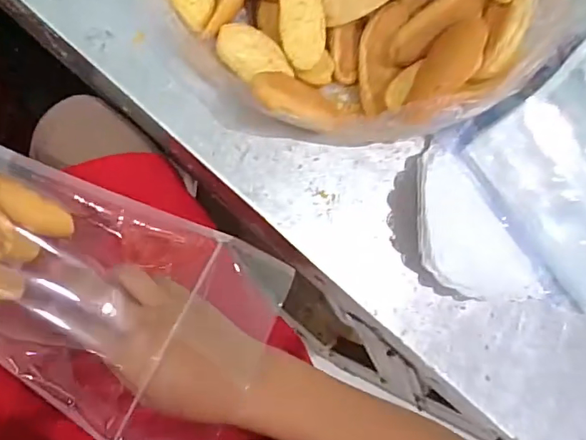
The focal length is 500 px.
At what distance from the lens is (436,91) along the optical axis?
441mm

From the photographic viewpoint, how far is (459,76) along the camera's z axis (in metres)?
0.448

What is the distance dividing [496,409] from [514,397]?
22mm

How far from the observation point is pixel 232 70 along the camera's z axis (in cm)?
42.8

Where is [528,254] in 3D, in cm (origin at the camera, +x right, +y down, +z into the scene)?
(21.1, 3.4, 51.5)

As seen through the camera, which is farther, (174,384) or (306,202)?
(306,202)

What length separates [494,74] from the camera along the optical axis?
463mm

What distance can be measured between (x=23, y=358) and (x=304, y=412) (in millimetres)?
203

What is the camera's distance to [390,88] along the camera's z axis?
46.1 cm

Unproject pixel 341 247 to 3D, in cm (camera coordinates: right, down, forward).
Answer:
(3.9, 2.6, 46.8)

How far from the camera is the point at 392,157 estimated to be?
0.493 metres

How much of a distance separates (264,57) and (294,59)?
0.082 feet

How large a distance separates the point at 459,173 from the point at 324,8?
0.188 m

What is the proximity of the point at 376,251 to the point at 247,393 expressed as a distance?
0.206 meters

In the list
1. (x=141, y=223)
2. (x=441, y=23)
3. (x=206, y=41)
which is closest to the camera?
(x=141, y=223)

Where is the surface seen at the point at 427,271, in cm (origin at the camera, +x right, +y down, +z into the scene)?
(11.6, 4.8, 48.3)

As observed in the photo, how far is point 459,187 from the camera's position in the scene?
48.4 cm

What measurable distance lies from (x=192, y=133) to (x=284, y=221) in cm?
11.3

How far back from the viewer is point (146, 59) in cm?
42.6

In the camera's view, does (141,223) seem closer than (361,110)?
Yes

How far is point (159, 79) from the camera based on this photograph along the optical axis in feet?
1.398

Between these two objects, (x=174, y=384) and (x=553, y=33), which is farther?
(x=553, y=33)

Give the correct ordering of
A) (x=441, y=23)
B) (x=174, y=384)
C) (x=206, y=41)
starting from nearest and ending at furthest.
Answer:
(x=174, y=384) → (x=206, y=41) → (x=441, y=23)
